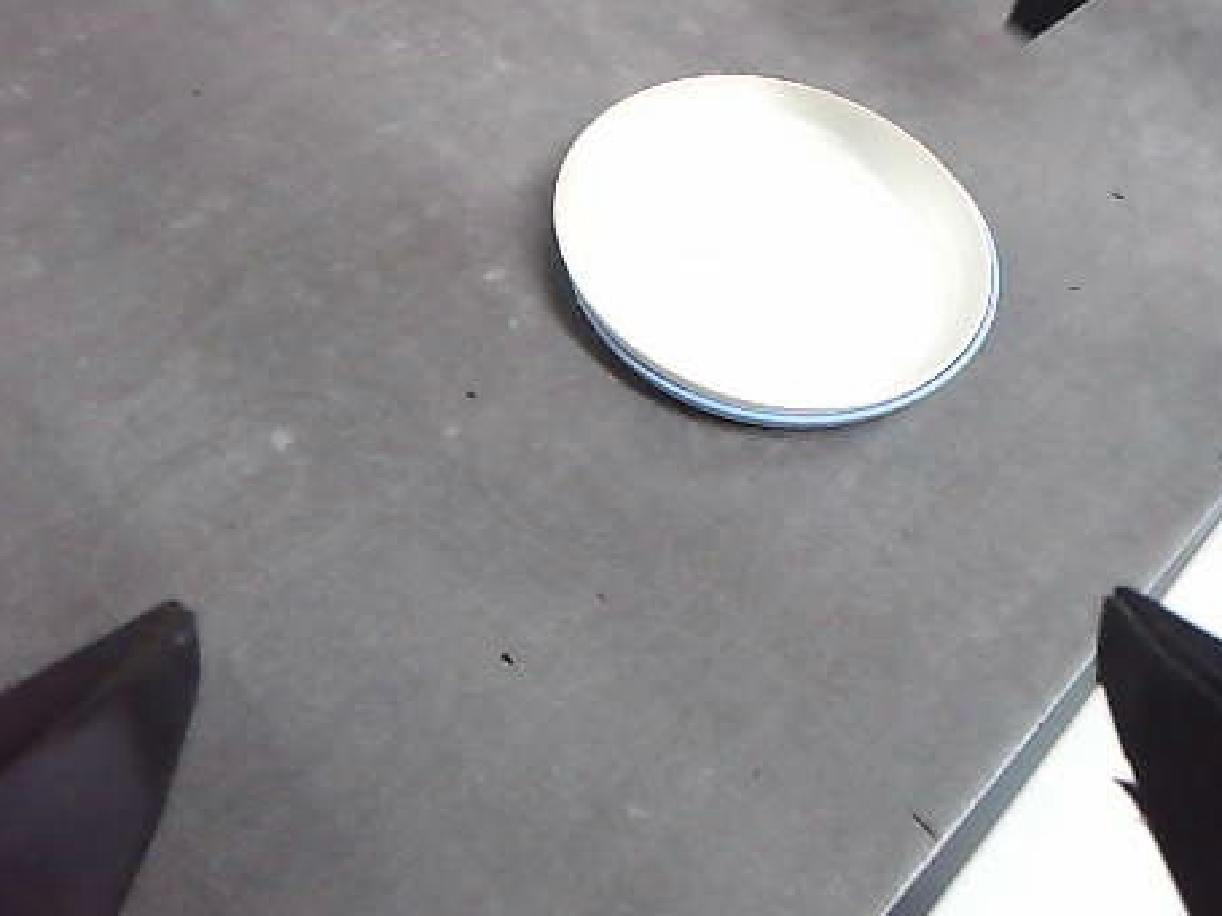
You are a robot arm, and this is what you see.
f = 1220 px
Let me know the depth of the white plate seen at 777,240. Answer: 23 in
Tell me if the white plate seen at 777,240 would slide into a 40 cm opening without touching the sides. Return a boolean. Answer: true
